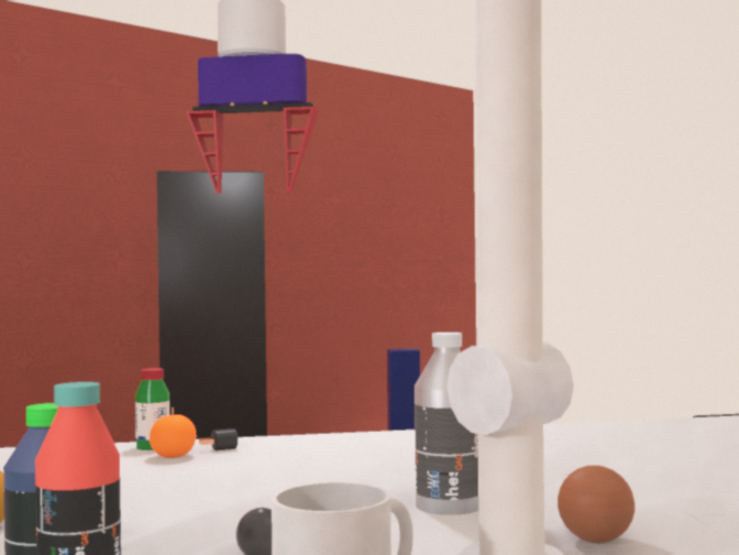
### In the actual world, the bottle located at (150,405) is how far from pixel (578,446)? Round it.
59cm

### Give the depth of pixel (498,106) relative to the camera. Round it.
61cm

### How far away from the viewer does the bottle located at (150,405) sit? Round it.
120cm

